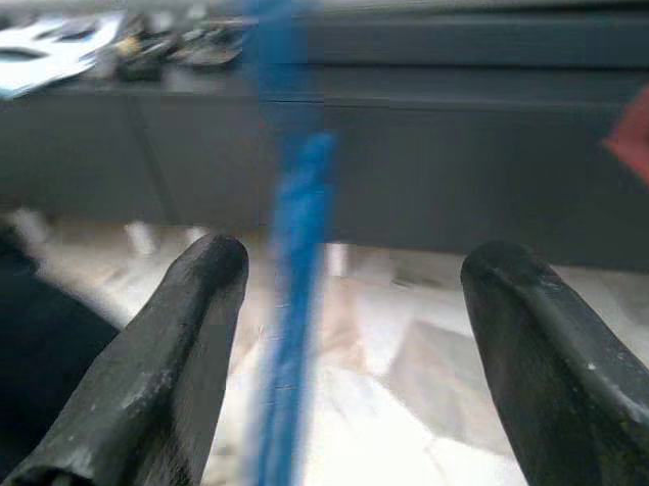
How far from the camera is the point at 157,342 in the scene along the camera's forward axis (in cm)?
6.1

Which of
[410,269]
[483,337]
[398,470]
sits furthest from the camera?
[410,269]

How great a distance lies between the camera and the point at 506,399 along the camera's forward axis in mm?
80

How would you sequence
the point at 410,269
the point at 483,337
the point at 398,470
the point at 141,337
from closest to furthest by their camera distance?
the point at 141,337
the point at 483,337
the point at 398,470
the point at 410,269

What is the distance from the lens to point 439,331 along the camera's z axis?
32.44 inches

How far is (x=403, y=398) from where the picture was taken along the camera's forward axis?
0.735m

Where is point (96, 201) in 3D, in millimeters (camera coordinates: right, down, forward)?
(-460, -84, 829)

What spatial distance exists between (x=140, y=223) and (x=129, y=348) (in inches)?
33.75

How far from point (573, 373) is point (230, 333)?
63mm

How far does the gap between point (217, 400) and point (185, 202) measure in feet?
2.505

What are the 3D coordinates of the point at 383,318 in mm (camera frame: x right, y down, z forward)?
(124, 156, 858)

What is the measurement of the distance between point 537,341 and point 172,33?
0.912m

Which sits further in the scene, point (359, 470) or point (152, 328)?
point (359, 470)

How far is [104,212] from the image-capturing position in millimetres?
842

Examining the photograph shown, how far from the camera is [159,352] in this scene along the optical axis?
59 mm

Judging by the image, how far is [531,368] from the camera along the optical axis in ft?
0.229

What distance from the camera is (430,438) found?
2.236 feet

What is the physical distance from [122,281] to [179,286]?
42.54 inches

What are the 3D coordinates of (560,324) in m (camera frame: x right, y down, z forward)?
(0.038, 0.013, 0.065)

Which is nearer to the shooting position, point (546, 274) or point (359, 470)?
point (546, 274)

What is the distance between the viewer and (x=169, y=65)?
30.64 inches

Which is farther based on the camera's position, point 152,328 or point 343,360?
point 343,360

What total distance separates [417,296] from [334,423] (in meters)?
0.320
